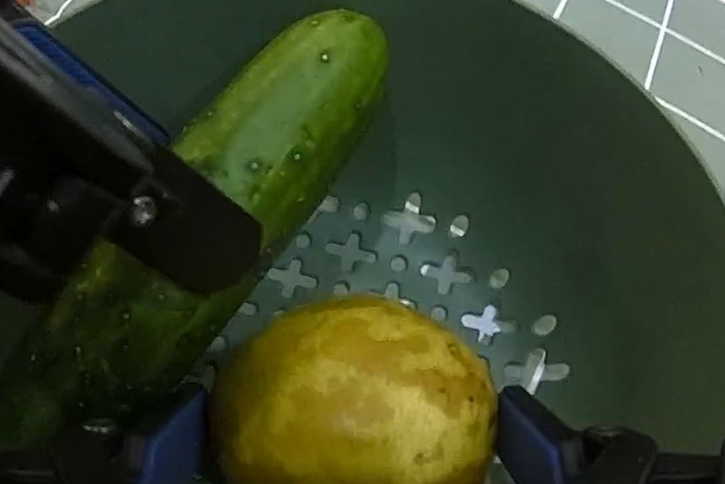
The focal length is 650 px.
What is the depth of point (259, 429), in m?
0.117
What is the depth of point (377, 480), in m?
0.111
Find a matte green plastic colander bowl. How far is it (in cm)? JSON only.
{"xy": [516, 192], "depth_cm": 18.2}
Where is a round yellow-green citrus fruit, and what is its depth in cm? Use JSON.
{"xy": [352, 422], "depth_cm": 11.3}
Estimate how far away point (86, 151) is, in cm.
7.5
